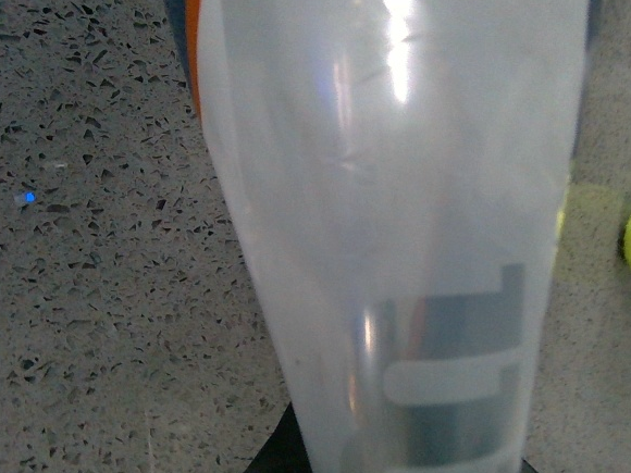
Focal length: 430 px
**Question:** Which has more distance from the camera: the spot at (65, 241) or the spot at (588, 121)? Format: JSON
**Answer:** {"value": "spot at (588, 121)"}

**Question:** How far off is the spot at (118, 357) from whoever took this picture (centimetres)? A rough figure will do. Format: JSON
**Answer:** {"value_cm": 12}

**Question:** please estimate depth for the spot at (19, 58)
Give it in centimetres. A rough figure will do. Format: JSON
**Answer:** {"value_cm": 10}

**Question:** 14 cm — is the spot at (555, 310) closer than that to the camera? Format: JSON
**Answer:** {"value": false}

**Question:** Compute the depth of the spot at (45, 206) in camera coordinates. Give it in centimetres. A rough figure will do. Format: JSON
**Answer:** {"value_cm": 11}

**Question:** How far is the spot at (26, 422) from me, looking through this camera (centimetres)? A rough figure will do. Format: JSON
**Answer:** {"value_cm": 11}

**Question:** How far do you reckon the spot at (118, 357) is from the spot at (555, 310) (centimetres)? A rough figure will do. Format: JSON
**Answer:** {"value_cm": 21}

